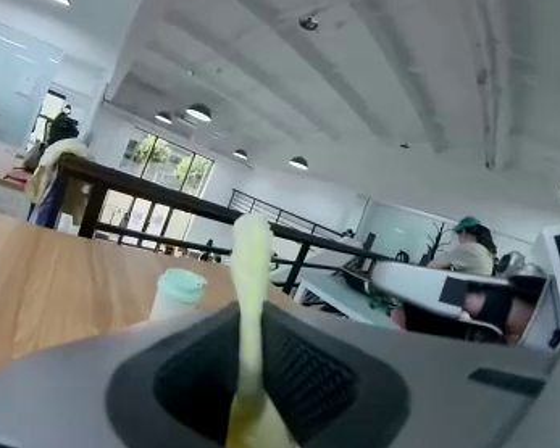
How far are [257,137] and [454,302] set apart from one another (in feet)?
23.644

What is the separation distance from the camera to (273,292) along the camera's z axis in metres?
1.126

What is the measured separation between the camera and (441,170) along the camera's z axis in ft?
16.034

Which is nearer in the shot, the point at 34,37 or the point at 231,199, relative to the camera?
the point at 34,37

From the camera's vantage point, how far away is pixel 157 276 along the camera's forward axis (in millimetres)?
757

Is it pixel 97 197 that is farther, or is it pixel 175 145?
pixel 175 145

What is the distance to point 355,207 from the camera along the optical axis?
629.3 cm

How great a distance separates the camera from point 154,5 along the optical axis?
1.162m

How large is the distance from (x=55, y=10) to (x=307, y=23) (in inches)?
184.15

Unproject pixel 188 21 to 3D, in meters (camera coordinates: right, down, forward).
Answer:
(-1.432, -3.319, 2.961)

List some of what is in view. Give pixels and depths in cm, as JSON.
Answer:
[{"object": "cloth", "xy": [255, 316], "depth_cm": 10.9}, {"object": "cup", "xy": [179, 289], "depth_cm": 40.6}]

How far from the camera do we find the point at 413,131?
4.590 meters

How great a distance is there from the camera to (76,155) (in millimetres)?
692

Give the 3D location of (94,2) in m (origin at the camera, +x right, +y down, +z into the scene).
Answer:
(-3.143, -3.811, 2.382)

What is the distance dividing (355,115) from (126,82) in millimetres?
5626

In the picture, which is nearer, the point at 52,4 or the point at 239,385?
the point at 239,385

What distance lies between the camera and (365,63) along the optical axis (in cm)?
316.7

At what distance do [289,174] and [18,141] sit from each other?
253.56 inches
